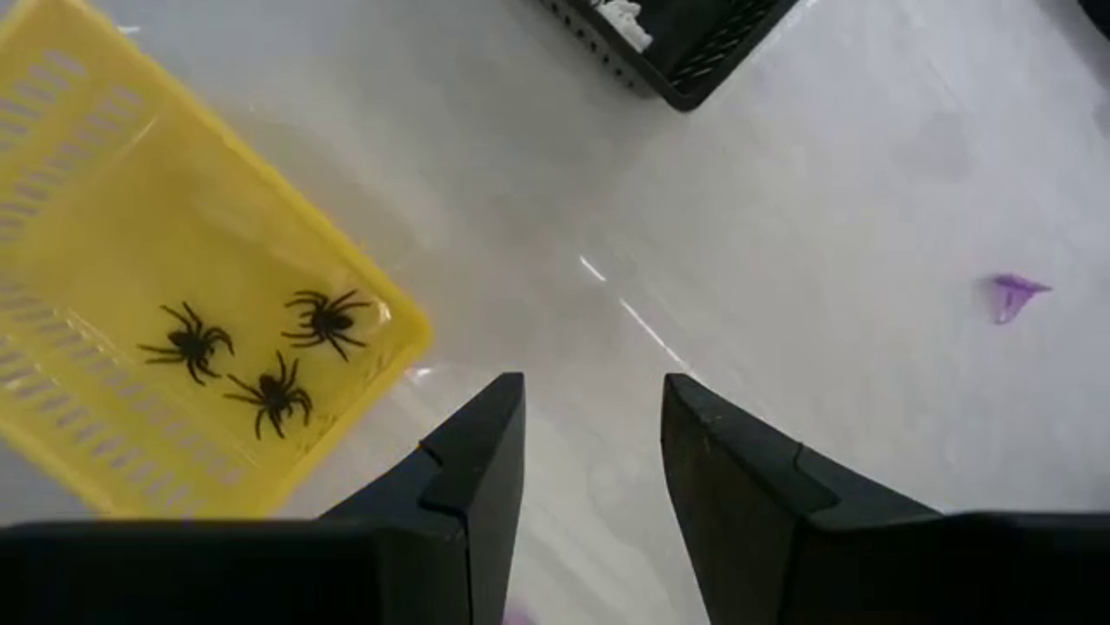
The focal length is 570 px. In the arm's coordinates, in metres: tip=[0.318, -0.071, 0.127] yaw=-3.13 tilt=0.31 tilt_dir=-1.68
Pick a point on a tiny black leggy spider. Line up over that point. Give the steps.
Tiny black leggy spider: pixel (325, 322)
Spot straight below the gripper: (564, 337)
Error right in the image ≈ -0.097 m
Error up in the image ≈ 0.008 m
Image right, in the arm's axes = (cos(yaw), sin(yaw)) = (cos(-3.13), sin(-3.13)) = (-1.000, -0.012)
Image up, in the arm's axes = (-sin(yaw), cos(yaw)) = (0.012, -1.000)
Move = error right × image right + error up × image up = -0.097 × (-1.000, -0.012) + 0.008 × (0.012, -1.000) = (0.097, -0.007) m
Goal = tip + move = (0.318, -0.071) + (0.097, -0.007) = (0.415, -0.078) m
Length of the move = √(0.097² + (-0.007)²) = 0.097 m
Lined up before moving (within 0.02 m)? 0.097 ≥ 0.02, so no
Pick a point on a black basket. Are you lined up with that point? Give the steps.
Black basket: pixel (706, 32)
Spot straight below the gripper: (564, 337)
Error right in the image ≈ 0.058 m
Error up in the image ≈ 0.127 m
Image right, in the arm's axes = (cos(yaw), sin(yaw)) = (cos(-3.13), sin(-3.13)) = (-1.000, -0.012)
Image up, in the arm's axes = (-sin(yaw), cos(yaw)) = (0.012, -1.000)
Move = error right × image right + error up × image up = 0.058 × (-1.000, -0.012) + 0.127 × (0.012, -1.000) = (-0.056, -0.128) m
Goal = tip + move = (0.318, -0.071) + (-0.056, -0.128) = (0.262, -0.199) m
Length of the move = √((-0.056)² + (-0.128)²) = 0.140 m
Lined up (within 0.02 m)? 0.140 ≥ 0.02, so no
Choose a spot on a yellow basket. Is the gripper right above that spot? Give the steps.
Yellow basket: pixel (156, 224)
Spot straight below the gripper: (564, 337)
Error right in the image ≈ -0.160 m
Error up in the image ≈ 0.046 m
Image right, in the arm's axes = (cos(yaw), sin(yaw)) = (cos(-3.13), sin(-3.13)) = (-1.000, -0.012)
Image up, in the arm's axes = (-sin(yaw), cos(yaw)) = (0.012, -1.000)
Move = error right × image right + error up × image up = -0.160 × (-1.000, -0.012) + 0.046 × (0.012, -1.000) = (0.161, -0.044) m
Goal = tip + move = (0.318, -0.071) + (0.161, -0.044) = (0.479, -0.115) m
Length of the move = √(0.161² + (-0.044)²) = 0.167 m
Lined up (within 0.02 m)? 0.167 ≥ 0.02, so no
